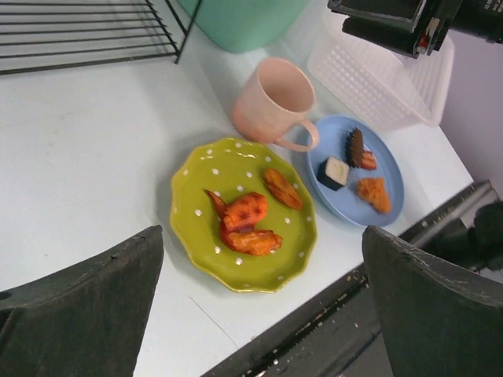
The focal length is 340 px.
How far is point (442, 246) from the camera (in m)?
0.563
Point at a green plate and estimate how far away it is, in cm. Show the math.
Location: (225, 165)
Endpoints: (180, 168), (306, 263)
Apparent size = √((306 - 180)² + (263 - 168)²) = 158 px
Real size ≈ 19.0 cm
Distance = focal length · real size / apparent size = 340 · 19.0 / 158 = 40.9 cm
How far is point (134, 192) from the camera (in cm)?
36.9
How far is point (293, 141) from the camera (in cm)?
51.9
